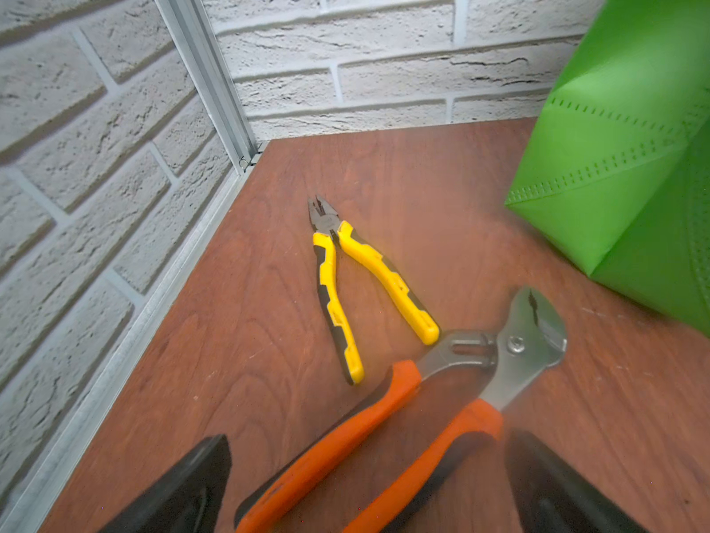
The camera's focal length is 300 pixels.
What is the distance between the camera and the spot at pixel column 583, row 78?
15.4 cm.

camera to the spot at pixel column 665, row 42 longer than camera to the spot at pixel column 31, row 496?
No.

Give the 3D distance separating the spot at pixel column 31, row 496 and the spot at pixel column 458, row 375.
27.9 cm.

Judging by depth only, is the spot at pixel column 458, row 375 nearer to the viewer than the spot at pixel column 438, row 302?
Yes.

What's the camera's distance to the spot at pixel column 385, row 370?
18.6 cm.

